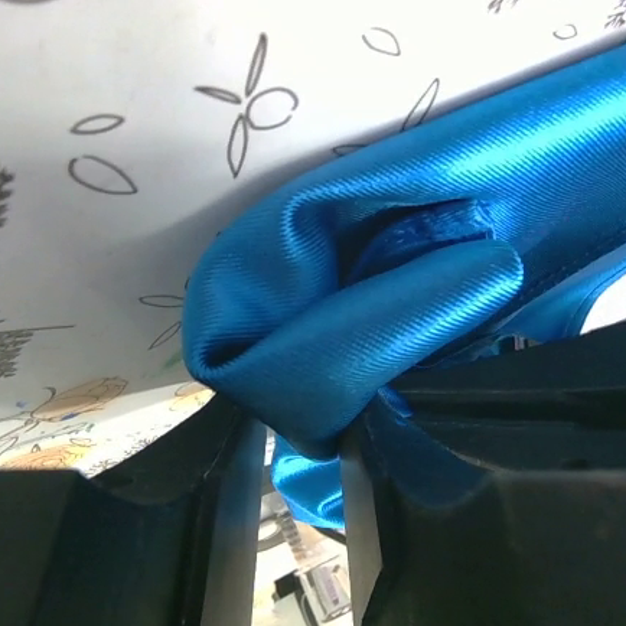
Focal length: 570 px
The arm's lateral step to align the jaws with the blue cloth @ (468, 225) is 3 cm right.
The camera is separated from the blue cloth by 9 cm.
